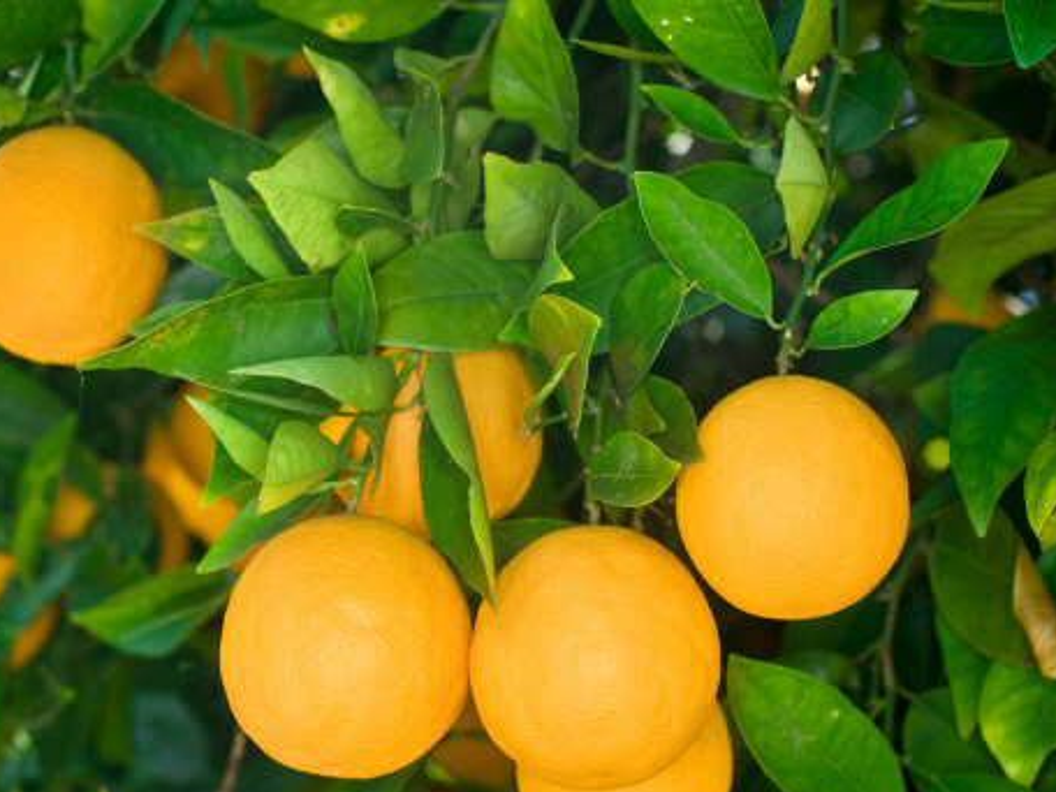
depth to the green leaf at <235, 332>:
60.3 centimeters.
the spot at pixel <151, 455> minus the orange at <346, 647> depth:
35.4 centimeters.
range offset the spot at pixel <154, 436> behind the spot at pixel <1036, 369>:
29.6 centimeters.
